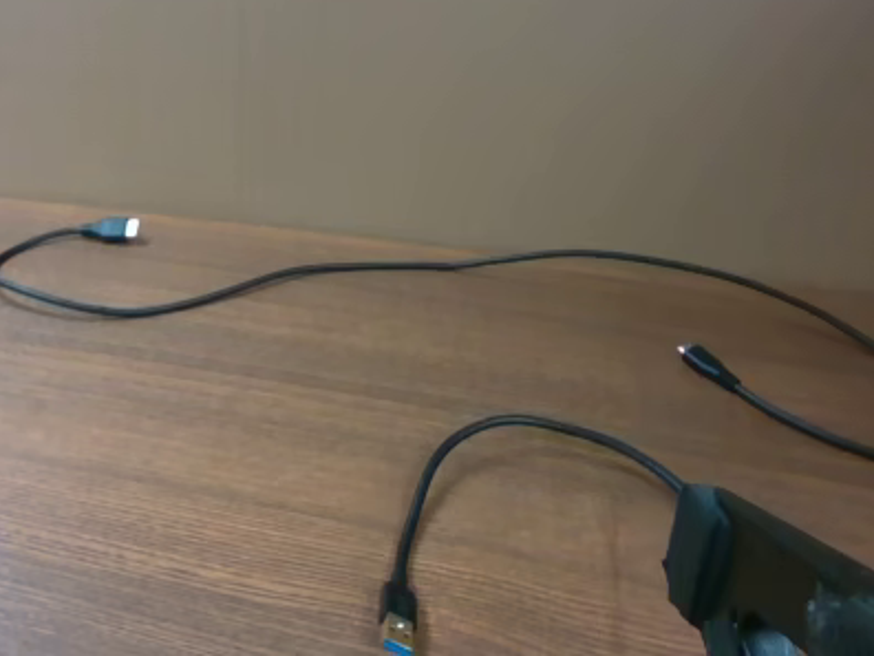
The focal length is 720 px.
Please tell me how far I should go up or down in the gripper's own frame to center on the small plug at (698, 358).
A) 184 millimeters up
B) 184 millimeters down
B
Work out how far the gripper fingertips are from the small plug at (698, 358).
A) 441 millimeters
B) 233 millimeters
A
